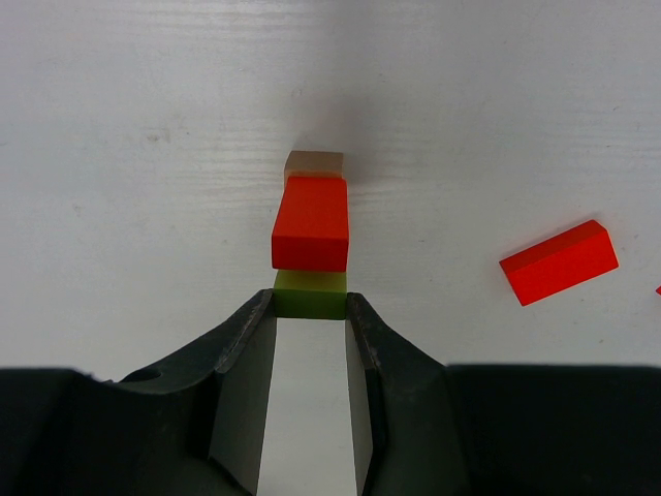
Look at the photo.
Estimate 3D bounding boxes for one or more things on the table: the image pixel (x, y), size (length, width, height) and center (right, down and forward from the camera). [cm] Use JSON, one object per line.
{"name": "brown wooden block", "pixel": [300, 163], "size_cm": [2.4, 0.5, 2.5], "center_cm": [-0.7, -3.7, 17.6]}

